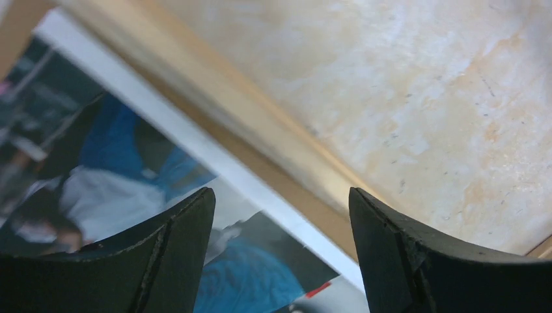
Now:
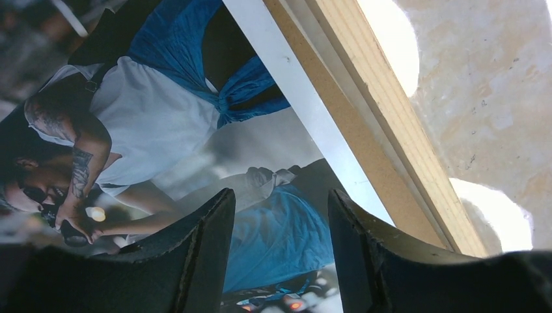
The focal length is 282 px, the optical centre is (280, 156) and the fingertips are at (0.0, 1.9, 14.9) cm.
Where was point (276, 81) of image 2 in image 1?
[198, 160]
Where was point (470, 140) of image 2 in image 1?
[394, 168]
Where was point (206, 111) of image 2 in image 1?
[151, 194]
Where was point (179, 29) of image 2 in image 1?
[112, 138]
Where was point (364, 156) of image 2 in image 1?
[297, 202]
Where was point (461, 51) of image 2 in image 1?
[355, 99]
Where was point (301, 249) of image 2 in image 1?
[267, 289]
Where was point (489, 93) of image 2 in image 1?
[395, 127]
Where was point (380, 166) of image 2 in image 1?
[315, 206]
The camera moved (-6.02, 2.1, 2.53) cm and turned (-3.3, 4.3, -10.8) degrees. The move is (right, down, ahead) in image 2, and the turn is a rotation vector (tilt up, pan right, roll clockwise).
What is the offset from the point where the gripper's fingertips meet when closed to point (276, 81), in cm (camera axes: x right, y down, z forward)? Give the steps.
Same point in image 1: (198, 160)
Lens distortion: small
With the camera's turn undone = (198, 160) rotated by (3.3, -4.3, 10.8) degrees = (177, 126)
Disparity in x = 177 - 276 = -99 px
Pixels from centre = 177 - 280 = -103 px
Depth = (focal length * move right - pixels from centre * move ahead) / disparity = (282 * (-6.02) - (-103) * 2.53) / (-99) = (-1697.64 - (-260.59)) / (-99) = -1437.05 / (-99) = 14.5 cm
Right of the camera = (x - centre x) * depth / focal length = (276 - 280) * 14.5 / 282 = -0.2 cm
Down from the camera = (y - centre y) * depth / focal length = (81 - 156) * 14.5 / 282 = -3.9 cm
Offset = (right, down, depth) - fingertips = (-0.2, -3.9, 14.5) - (0.0, 1.9, 14.9) = (-0.2, -5.8, -0.4) cm
Between the fingers? no
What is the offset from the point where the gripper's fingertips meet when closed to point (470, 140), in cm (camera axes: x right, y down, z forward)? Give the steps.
Same point in image 1: (394, 168)
Lens distortion: small
With the camera's turn undone = (394, 168) rotated by (3.3, -4.3, 10.8) degrees = (367, 170)
Disparity in x = 367 - 470 = -103 px
Pixels from centre = 367 - 280 = 87 px
Depth = (focal length * move right - pixels from centre * move ahead) / disparity = (282 * (-6.02) - 87 * 2.53) / (-103) = (-1697.64 - 220.11) / (-103) = -1917.75 / (-103) = 18.6 cm
Right of the camera: about 12.7 cm
Down from the camera: about -1.1 cm
Offset = (right, down, depth) - fingertips = (12.7, -1.1, 18.6) - (0.0, 1.9, 14.9) = (12.7, -3.0, 3.7) cm
Between the fingers? no
